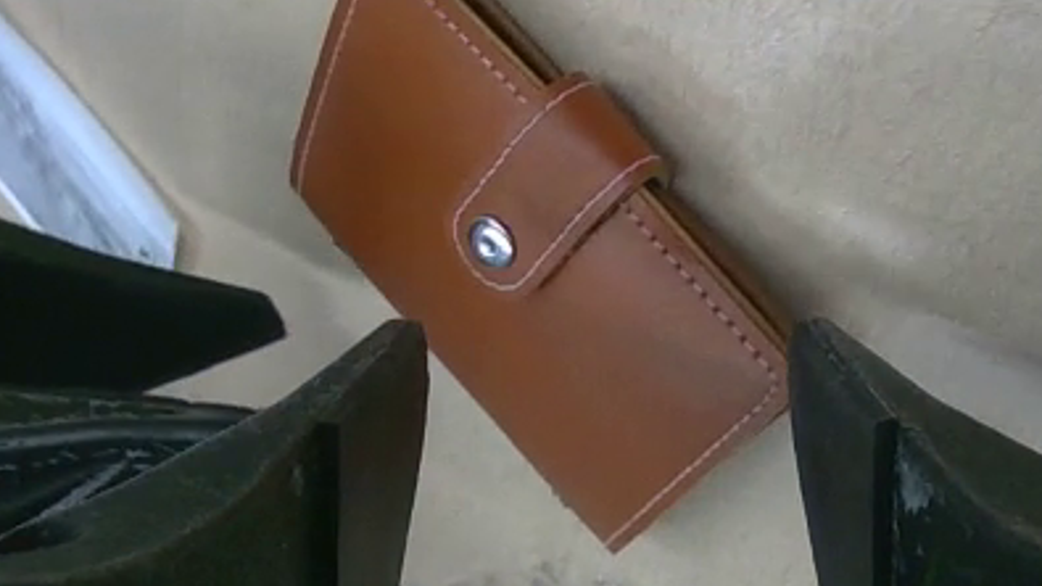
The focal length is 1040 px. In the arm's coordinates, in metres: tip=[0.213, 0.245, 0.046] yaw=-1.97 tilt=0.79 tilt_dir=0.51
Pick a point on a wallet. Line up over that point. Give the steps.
Wallet: at (486, 186)
Where the gripper would land: (674, 293)
Offset right in the picture ≈ -0.036 m
Offset up in the picture ≈ 0.011 m
Picture right, in the arm's axes = (cos(yaw), sin(yaw)) = (cos(-1.97), sin(-1.97)) = (-0.389, -0.921)
Picture up, in the arm's axes = (-sin(yaw), cos(yaw)) = (0.921, -0.389)
Move = offset right × picture right + offset up × picture up = -0.036 × (-0.389, -0.921) + 0.011 × (0.921, -0.389) = (0.024, 0.029) m
New position = tip + move = (0.213, 0.245) + (0.024, 0.029) = (0.237, 0.274) m
Length of the move = √(0.024² + 0.029²) = 0.038 m
Lined up to begin with (within 0.02 m)? 0.038 ≥ 0.02, so no
